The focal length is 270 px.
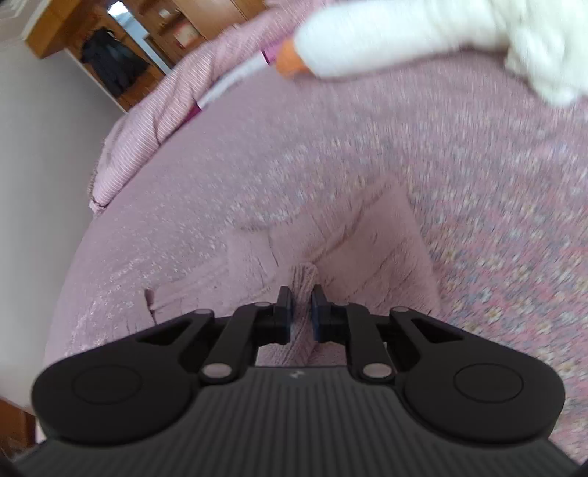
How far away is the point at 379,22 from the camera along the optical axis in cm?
27.4

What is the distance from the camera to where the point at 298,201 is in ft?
0.91

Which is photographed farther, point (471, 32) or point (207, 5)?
point (207, 5)

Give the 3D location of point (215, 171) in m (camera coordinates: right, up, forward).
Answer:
(-0.143, 0.100, 0.446)

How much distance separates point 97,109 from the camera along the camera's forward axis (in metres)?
2.42

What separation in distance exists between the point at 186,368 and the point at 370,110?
1.070 ft

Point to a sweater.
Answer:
[304,282]

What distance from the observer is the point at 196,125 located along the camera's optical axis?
0.75 m

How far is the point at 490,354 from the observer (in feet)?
0.17

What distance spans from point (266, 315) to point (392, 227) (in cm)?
12.1

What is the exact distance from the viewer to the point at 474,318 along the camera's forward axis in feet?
0.41

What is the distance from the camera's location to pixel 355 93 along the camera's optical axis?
35.1 cm

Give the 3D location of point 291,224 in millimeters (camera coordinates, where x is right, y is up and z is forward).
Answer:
(-7, 5, 256)

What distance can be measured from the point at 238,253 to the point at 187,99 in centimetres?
77.6

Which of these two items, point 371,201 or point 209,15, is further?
point 209,15

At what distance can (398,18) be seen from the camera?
25.8cm

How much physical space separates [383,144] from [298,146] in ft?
0.41

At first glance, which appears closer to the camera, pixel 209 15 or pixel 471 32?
pixel 471 32
